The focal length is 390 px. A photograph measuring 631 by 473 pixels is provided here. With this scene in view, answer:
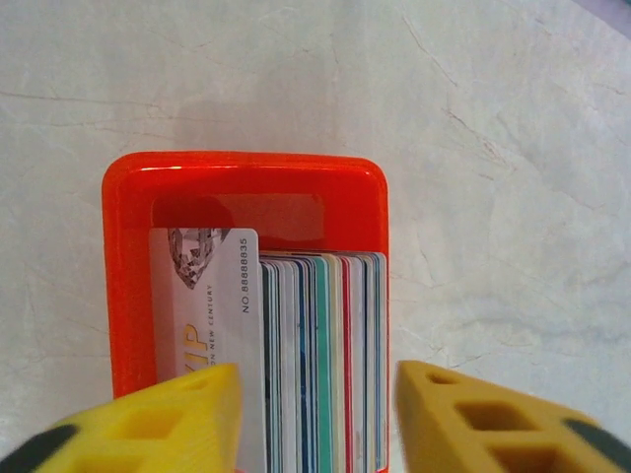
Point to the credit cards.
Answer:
[315, 345]

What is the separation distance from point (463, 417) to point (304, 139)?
13.1 cm

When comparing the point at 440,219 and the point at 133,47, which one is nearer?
the point at 133,47

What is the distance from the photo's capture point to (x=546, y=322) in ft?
0.749

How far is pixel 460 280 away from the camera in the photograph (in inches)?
8.08

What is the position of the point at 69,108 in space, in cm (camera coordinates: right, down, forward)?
(-8.9, -4.8, 14.2)

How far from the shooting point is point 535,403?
0.068 m

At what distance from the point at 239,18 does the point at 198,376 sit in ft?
0.470

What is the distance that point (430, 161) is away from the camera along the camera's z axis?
19.4 centimetres

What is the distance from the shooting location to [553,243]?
226 mm

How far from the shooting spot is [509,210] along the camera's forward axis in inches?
8.37

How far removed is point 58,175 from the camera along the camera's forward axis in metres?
0.142

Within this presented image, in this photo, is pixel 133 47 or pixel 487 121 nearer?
pixel 133 47

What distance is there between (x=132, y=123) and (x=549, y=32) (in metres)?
0.224

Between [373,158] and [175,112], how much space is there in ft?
0.292

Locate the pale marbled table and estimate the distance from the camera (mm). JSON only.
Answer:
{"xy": [493, 148], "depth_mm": 206}

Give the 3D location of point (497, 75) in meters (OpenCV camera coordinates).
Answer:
(0.099, -0.086, 0.204)

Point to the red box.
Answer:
[246,187]

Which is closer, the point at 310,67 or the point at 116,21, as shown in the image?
the point at 116,21

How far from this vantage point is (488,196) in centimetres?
20.7
